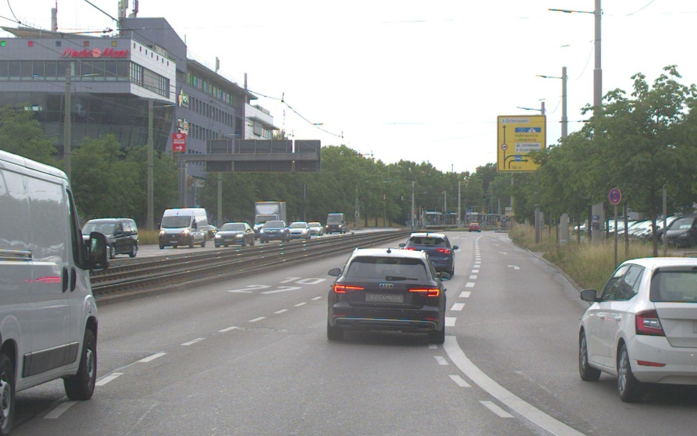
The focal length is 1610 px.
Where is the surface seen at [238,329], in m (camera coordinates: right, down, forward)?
(-1.92, 1.93, 28.11)

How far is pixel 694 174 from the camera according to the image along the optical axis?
41.3m

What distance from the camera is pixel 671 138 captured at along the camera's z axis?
43157mm

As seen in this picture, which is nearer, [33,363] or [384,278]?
[33,363]

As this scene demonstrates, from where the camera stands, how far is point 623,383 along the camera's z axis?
1705 centimetres

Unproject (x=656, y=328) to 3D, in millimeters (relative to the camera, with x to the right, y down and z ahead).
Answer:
(2906, 1035, 15186)

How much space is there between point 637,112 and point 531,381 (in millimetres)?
24559

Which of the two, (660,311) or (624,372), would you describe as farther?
(624,372)

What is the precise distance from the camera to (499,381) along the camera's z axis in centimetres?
1921

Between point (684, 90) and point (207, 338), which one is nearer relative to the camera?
point (207, 338)

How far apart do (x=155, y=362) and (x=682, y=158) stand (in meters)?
23.4

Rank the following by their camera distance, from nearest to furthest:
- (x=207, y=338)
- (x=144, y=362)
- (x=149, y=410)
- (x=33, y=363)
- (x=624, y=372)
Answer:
(x=33, y=363), (x=149, y=410), (x=624, y=372), (x=144, y=362), (x=207, y=338)

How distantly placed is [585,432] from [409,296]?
9303 millimetres

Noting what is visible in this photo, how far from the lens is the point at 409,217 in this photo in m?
23.1

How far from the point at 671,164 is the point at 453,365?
21388 millimetres

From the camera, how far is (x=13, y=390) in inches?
453

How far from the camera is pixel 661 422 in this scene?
49.7ft

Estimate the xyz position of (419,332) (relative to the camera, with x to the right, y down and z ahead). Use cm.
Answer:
(101, 162, 2298)

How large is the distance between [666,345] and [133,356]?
9033 mm

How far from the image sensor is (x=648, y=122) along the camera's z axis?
42.6 metres

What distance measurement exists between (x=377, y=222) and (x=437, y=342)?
2.03 metres

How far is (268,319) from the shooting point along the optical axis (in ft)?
103

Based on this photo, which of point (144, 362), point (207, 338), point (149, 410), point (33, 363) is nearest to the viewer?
point (33, 363)
